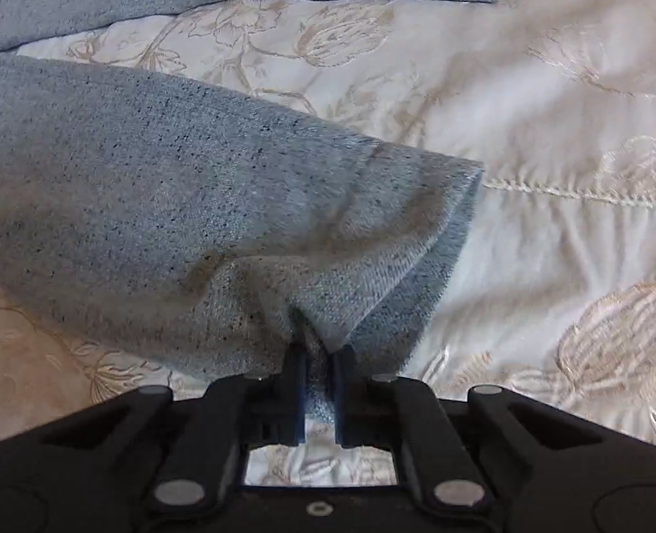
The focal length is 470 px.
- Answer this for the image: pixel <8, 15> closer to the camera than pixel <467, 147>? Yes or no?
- no
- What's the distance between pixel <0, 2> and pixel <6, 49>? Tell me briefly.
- Roughly 120 mm in a straight line.
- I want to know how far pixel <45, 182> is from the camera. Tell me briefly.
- 258 mm or so.
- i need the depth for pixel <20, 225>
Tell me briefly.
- About 243 mm from the camera.
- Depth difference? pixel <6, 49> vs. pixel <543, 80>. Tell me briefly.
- Something like 133 mm.
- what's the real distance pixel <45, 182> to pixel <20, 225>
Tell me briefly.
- Straight line: 32 mm.
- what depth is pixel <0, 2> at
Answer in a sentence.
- It's roughly 388 mm from the lens.
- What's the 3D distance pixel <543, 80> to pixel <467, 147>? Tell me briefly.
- ~62 mm
